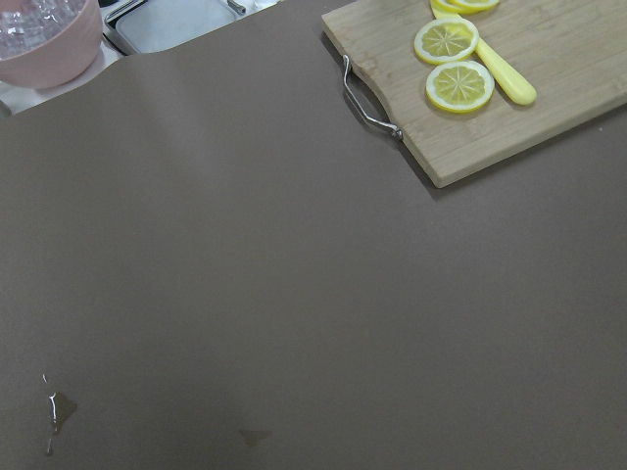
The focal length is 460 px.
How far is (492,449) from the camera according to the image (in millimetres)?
300

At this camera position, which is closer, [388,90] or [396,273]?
[396,273]

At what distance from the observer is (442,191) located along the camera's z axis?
0.389 meters

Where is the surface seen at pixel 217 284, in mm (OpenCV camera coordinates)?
(-80, 39, 380)

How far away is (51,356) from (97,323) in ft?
0.143

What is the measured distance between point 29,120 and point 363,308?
1.375 feet

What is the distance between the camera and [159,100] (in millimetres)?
482

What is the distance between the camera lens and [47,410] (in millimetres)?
352

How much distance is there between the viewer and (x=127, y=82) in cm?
49.4

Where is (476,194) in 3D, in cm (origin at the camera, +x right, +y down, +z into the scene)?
(13.7, -3.6, 38.3)

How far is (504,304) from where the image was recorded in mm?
340

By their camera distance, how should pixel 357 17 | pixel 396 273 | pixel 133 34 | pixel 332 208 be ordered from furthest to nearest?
pixel 133 34 > pixel 357 17 > pixel 332 208 > pixel 396 273

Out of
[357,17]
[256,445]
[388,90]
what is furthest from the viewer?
[357,17]

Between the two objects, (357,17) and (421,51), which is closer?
(421,51)

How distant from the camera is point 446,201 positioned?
38.4 cm

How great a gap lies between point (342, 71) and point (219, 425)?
34.8 centimetres

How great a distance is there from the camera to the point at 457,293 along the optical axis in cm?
34.8

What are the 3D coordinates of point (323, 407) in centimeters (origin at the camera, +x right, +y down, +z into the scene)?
(0.7, 12.2, 32.6)

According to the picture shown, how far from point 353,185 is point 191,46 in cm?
26.5

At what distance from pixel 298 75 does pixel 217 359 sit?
29.4 centimetres

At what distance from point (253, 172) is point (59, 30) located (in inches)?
16.68

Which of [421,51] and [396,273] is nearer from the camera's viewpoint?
[396,273]

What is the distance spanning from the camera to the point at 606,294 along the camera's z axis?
333 mm
